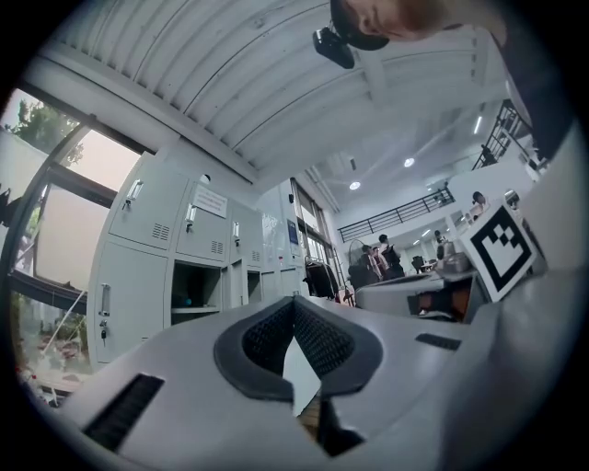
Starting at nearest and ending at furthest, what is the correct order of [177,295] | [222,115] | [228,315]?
[228,315], [177,295], [222,115]

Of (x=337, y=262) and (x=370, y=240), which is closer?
(x=337, y=262)

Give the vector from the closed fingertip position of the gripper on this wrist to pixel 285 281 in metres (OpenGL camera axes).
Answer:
(-0.057, -0.265, -0.741)

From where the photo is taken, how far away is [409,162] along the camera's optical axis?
14.455ft

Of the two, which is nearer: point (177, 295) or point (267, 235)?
point (177, 295)

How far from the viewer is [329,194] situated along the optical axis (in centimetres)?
594.5

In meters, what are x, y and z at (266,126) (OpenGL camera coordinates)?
(-0.308, 1.199, -1.355)

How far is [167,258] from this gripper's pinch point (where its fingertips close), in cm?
62.5

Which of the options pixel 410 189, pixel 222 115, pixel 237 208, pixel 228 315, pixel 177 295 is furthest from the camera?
pixel 410 189

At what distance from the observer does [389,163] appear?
14.876ft

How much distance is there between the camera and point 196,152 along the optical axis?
1198mm

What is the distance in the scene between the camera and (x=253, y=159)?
1741 mm

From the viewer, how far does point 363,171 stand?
4.938m

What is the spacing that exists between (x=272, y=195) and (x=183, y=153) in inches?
58.78

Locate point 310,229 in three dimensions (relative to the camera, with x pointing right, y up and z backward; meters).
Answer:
(0.518, 0.047, -4.152)

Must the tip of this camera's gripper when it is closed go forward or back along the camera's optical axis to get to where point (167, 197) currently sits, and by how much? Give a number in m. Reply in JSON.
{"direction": "forward", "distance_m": 0.399}

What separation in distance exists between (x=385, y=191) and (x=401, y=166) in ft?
4.940

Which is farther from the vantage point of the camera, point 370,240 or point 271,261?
point 370,240

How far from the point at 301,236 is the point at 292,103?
108.32 inches

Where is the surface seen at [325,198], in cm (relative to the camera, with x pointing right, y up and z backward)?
(145.4, 149.9, -614.4)

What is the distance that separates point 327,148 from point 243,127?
989mm

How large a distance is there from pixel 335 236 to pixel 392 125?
17.756 feet

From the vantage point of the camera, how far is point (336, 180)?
5.324 metres

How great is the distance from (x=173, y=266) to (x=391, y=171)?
22.926 feet

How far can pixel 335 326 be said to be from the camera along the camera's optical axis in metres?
0.065

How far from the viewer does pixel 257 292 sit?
0.912m

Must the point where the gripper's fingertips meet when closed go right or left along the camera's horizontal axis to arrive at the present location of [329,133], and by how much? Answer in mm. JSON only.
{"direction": "right", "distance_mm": 408}
